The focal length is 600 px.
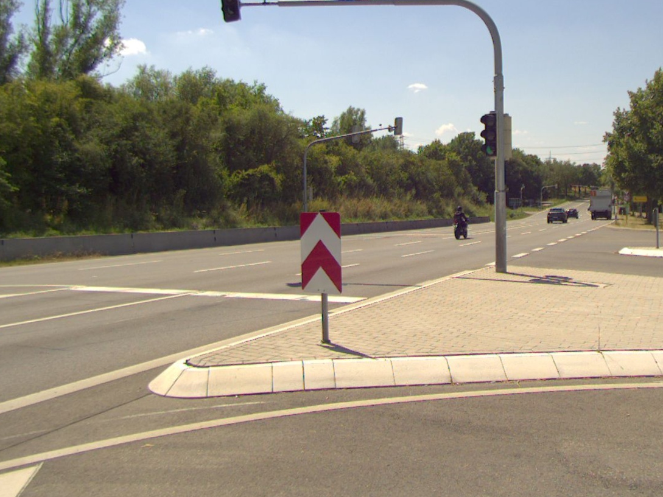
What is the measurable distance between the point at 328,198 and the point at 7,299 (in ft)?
116

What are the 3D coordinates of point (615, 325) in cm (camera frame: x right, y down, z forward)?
(323, 85, 652)

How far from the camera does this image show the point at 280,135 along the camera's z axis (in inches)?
1657

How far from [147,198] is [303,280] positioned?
26.7 meters

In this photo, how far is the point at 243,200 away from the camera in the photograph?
36.6m

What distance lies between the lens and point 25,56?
37.0 meters

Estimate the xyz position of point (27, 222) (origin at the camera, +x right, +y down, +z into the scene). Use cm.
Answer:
(-1144, -101, 2444)

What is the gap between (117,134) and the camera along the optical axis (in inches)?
1112

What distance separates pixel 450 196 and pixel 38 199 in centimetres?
5403

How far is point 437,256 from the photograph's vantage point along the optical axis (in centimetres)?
1712

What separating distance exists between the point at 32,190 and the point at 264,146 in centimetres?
1600

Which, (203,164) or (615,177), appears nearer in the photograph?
(203,164)

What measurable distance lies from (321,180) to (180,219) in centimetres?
1819

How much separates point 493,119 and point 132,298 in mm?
7258

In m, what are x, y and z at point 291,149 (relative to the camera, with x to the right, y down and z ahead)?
(-2.51, -6.25, 39.81)

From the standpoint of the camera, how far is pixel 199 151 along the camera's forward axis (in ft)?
111

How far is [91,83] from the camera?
30.9m

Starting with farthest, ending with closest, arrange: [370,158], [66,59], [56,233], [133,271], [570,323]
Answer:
[370,158]
[66,59]
[56,233]
[133,271]
[570,323]

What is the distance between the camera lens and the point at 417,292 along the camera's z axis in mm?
8846

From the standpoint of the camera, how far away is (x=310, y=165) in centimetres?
4674

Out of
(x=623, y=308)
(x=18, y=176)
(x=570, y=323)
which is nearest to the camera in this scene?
(x=570, y=323)

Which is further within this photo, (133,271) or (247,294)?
(133,271)

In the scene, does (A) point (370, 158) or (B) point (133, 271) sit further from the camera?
(A) point (370, 158)
